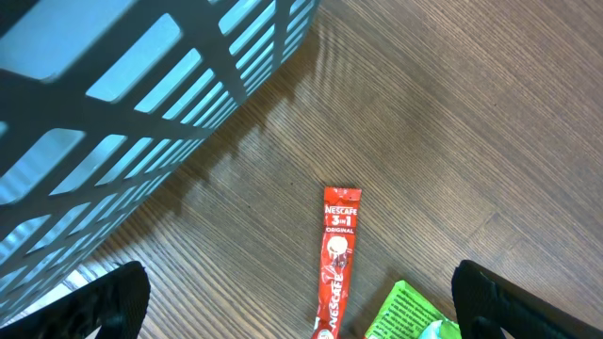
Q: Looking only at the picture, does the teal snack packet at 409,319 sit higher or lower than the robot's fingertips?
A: lower
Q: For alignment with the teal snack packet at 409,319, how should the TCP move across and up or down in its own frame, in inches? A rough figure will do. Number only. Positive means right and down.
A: 4, 7
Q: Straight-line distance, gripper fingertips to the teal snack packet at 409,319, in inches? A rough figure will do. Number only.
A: 9
